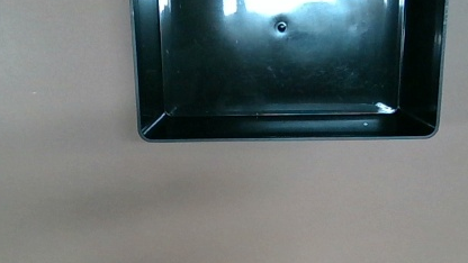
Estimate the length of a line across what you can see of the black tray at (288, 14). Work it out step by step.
Real size ≈ 33.0 cm
Opposite edges: (132, 20), (444, 15)
Apparent size = √((444 − 132)² + (20 − 15)²) = 312 px
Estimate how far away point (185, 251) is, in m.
0.606
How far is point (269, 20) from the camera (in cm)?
53.5
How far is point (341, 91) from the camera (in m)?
0.553
